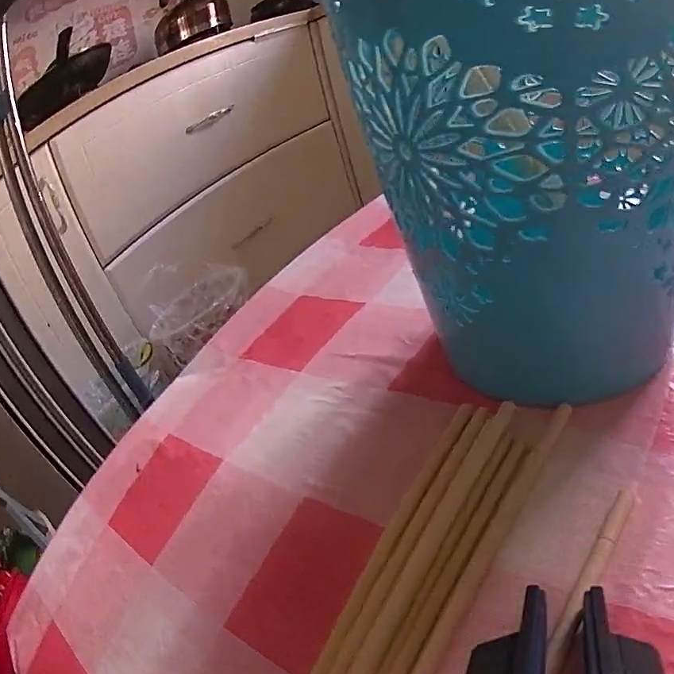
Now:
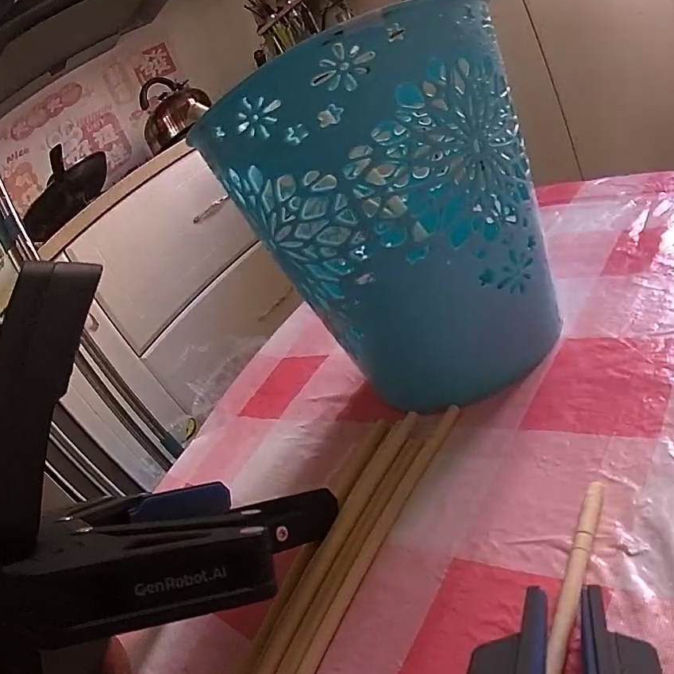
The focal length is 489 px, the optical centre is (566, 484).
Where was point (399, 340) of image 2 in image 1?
[537, 317]
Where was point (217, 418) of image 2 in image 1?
[212, 357]
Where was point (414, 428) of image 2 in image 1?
[513, 422]
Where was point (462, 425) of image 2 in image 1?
[576, 430]
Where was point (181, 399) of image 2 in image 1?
[139, 320]
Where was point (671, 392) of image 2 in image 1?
out of view
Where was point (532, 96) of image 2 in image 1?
hidden
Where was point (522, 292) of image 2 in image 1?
out of view
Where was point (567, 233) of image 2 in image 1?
hidden
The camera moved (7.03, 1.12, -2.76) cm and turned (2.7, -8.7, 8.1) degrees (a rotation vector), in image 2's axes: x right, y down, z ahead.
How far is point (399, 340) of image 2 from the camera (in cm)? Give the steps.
Same point in image 1: (537, 317)
Lens distortion: too large to triangulate
Depth by eye ≈ 17.4 cm
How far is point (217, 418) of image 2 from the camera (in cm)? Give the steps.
Same point in image 1: (212, 357)
Lens distortion: too large to triangulate
Depth by eye ≈ 27.5 cm
